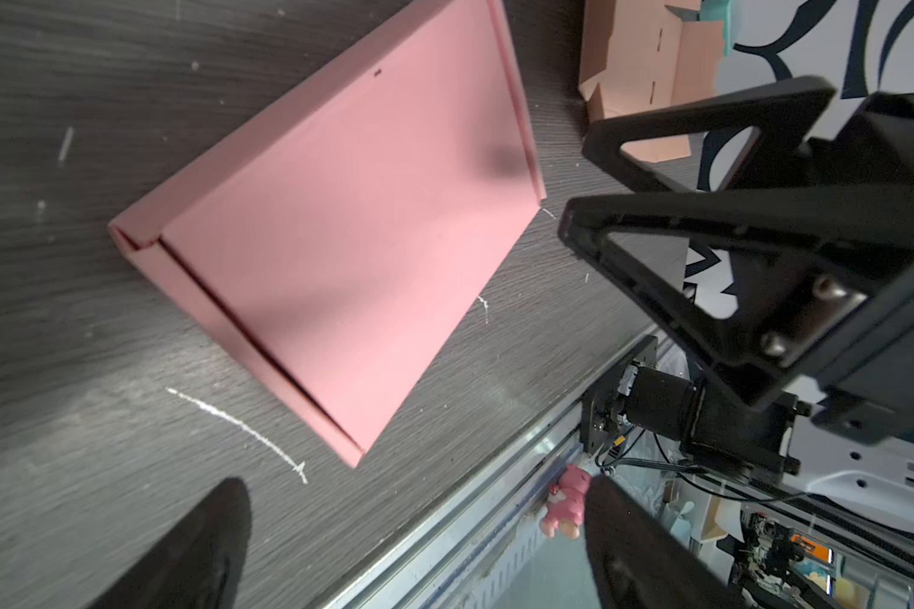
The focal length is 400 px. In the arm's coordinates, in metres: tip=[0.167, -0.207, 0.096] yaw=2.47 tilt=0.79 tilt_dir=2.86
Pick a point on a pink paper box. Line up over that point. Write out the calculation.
Pink paper box: at (328, 239)
Where the gripper would land: (309, 424)
Error right in the picture ~ 0.009 m
Error up in the picture ~ 0.054 m
Picture right, in the arm's axes = (cos(yaw), sin(yaw)) = (cos(2.47), sin(2.47)) = (-0.783, 0.622)
Picture up, in the arm's axes = (-sin(yaw), cos(yaw)) = (-0.622, -0.783)
Move = error right * picture right + error up * picture up = 0.009 * (-0.783, 0.622) + 0.054 * (-0.622, -0.783) = (-0.041, -0.037) m
Target = tip + move = (0.167, -0.207) + (-0.041, -0.037) = (0.126, -0.244) m
Distance to move = sqrt((-0.041)**2 + (-0.037)**2) = 0.055 m
Lined up before the move (within 0.02 m)? 0.055 >= 0.02, so no
